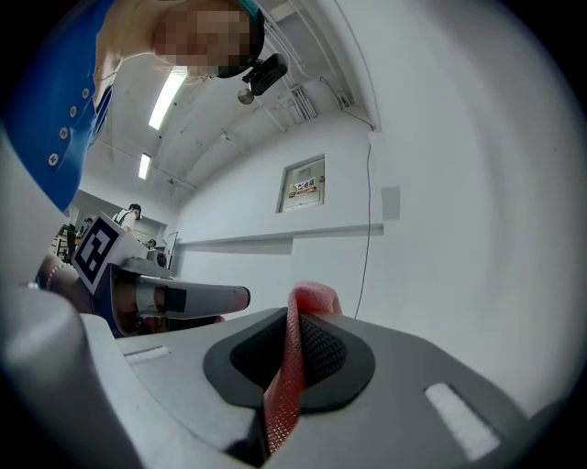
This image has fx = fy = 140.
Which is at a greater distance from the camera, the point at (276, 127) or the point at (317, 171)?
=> point at (276, 127)
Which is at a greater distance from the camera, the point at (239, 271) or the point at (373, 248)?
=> point at (239, 271)
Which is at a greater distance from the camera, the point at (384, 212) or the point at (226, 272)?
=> point at (226, 272)
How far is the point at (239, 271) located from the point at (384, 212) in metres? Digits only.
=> 1.48
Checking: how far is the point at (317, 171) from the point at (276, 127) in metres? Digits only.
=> 1.23
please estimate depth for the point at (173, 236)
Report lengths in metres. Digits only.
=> 2.77
